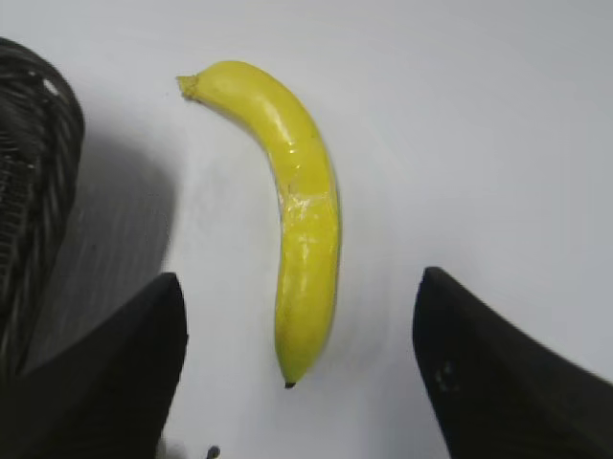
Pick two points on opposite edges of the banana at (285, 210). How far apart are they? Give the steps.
True size ≈ 14.7 cm
Endpoints: (232, 61), (329, 333)
Size in the image = sqrt((329 - 232)^2 + (333 - 61)^2) = 289 px
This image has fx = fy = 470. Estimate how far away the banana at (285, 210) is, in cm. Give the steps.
Depth = focal length * true size / size in the image = 470 * 14.7 / 289 = 23.9 cm
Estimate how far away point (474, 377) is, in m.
0.088
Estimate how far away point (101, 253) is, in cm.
24.7
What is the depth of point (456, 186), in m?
0.273
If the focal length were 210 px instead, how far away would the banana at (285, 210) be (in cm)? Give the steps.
Depth = focal length * true size / size in the image = 210 * 14.7 / 289 = 10.7 cm
